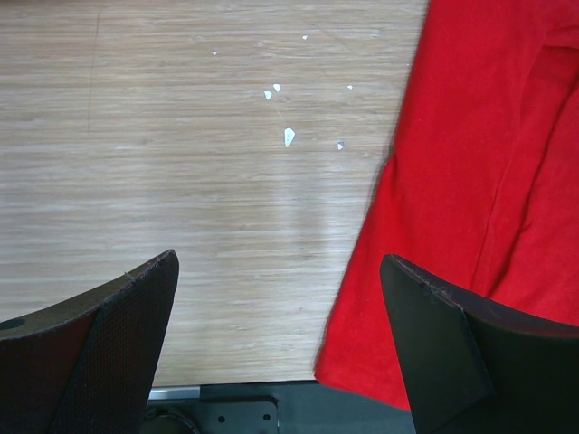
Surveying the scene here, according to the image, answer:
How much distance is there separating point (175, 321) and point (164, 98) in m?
0.20

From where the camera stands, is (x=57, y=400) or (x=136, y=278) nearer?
(x=57, y=400)

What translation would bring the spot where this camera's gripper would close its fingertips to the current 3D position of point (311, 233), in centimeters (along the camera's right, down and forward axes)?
(2.2, -0.5, 17.1)

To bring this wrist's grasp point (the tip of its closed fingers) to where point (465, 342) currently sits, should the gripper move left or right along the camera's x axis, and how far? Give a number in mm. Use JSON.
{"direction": "right", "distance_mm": 44}

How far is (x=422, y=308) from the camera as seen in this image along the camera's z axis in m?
0.11

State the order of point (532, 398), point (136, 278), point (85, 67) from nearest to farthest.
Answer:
point (532, 398) < point (136, 278) < point (85, 67)

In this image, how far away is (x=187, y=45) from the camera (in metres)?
0.31

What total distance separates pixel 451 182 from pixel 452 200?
1.6 cm

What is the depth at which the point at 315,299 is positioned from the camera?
32.2cm

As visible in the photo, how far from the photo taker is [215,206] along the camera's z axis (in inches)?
12.44

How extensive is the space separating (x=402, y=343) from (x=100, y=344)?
9.4 cm

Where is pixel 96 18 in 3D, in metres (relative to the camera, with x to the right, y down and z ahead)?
(-0.170, -0.175, 0.307)

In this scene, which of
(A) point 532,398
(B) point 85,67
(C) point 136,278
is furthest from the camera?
(B) point 85,67

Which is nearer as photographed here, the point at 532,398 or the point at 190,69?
the point at 532,398

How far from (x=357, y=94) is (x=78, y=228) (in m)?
0.28

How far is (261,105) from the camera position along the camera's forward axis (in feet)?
1.03

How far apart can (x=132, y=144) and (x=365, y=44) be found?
8.86 inches

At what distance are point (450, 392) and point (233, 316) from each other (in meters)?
0.25

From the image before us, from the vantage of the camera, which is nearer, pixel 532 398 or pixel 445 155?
pixel 532 398

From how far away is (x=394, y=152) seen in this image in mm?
315

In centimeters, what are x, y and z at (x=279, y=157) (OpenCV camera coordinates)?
(-1.0, -5.4, 31.7)

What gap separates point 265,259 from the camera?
12.58 inches

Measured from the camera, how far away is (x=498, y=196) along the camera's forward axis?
1.056 ft

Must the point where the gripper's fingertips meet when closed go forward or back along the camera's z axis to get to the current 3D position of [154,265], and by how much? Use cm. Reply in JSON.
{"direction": "back", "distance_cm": 2.3}

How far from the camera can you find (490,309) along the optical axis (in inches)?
3.41

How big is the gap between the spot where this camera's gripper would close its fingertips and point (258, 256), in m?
0.17

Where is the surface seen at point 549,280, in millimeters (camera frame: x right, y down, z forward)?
(240, 57, 325)
